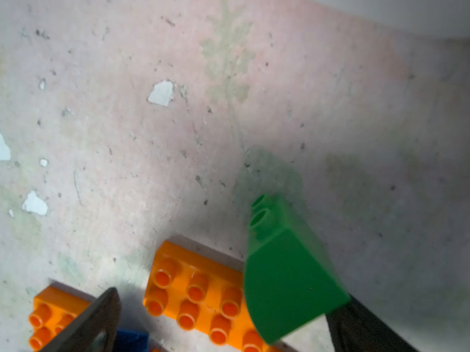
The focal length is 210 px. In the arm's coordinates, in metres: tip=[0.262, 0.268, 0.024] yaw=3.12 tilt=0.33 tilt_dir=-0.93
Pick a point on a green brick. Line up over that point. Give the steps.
Green brick: pixel (294, 290)
Spot straight below the gripper: (217, 295)
Error right in the picture ≈ 0.028 m
Error up in the picture ≈ 0.024 m
Picture right, in the arm's axes = (cos(yaw), sin(yaw)) = (cos(3.12), sin(3.12)) = (-1.000, 0.022)
Picture up, in the arm's axes = (-sin(yaw), cos(yaw)) = (-0.022, -1.000)
Move = error right * picture right + error up * picture up = 0.028 * (-1.000, 0.022) + 0.024 * (-0.022, -1.000) = (-0.029, -0.023) m
Target = tip + move = (0.262, 0.268) + (-0.029, -0.023) = (0.233, 0.245) m
Length of the move = sqrt((-0.029)^2 + (-0.023)^2) = 0.037 m
Lined up before moving (within 0.02 m)? 0.037 >= 0.02, so no
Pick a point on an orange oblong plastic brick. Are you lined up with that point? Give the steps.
Orange oblong plastic brick: pixel (195, 292)
Spot straight below the gripper: (217, 295)
Error right in the picture ≈ -0.010 m
Error up in the picture ≈ 0.001 m
Picture right, in the arm's axes = (cos(yaw), sin(yaw)) = (cos(3.12), sin(3.12)) = (-1.000, 0.022)
Picture up, in the arm's axes = (-sin(yaw), cos(yaw)) = (-0.022, -1.000)
Move = error right * picture right + error up * picture up = -0.010 * (-1.000, 0.022) + 0.001 * (-0.022, -1.000) = (0.010, -0.001) m
Target = tip + move = (0.262, 0.268) + (0.010, -0.001) = (0.272, 0.267) m
Length of the move = sqrt(0.010^2 + (-0.001)^2) = 0.010 m
Lined up (within 0.02 m)? 0.010 < 0.02, so yes
